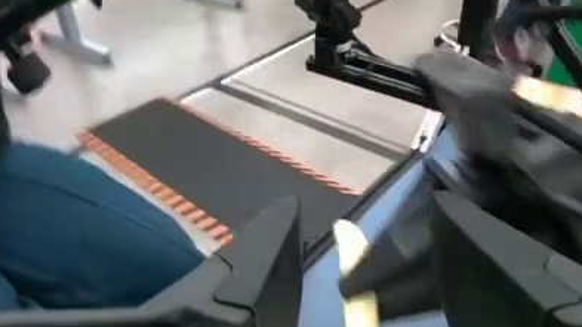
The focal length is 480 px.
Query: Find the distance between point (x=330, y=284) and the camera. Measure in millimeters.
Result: 450
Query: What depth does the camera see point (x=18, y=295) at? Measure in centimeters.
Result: 66.4
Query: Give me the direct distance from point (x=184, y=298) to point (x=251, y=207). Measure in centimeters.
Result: 180.4
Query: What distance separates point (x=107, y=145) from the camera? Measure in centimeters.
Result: 225.7
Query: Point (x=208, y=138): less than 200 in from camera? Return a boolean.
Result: True
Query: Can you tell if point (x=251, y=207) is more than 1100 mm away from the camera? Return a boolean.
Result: True
